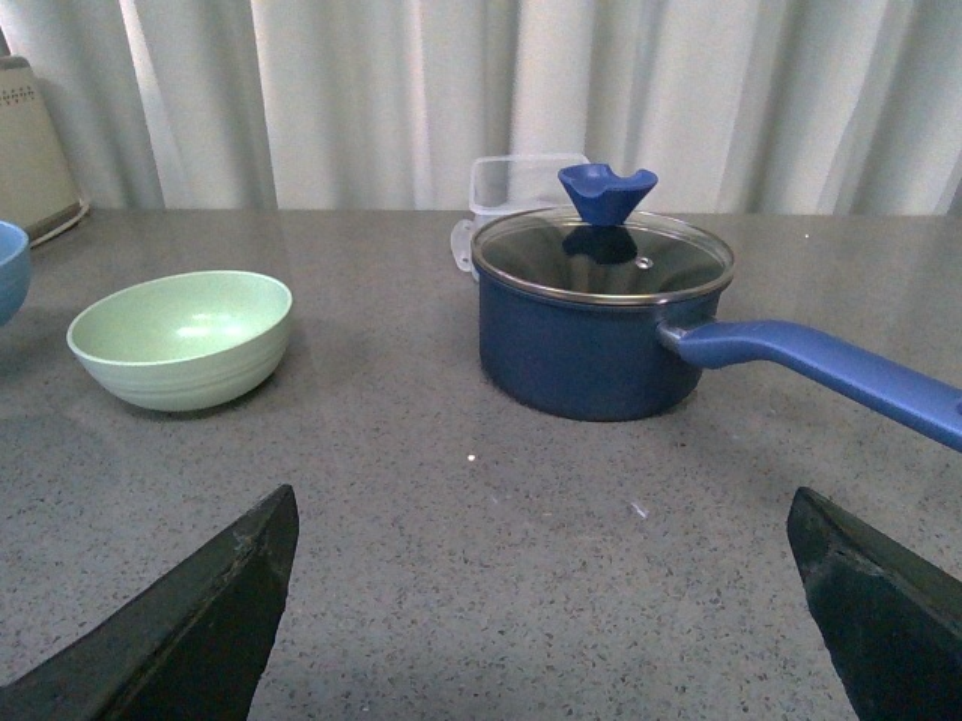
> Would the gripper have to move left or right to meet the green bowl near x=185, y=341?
Left
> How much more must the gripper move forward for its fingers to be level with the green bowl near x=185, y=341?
12.4 inches
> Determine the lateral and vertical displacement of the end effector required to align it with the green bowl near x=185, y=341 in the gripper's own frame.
Left 9.0 inches; down 5.3 inches
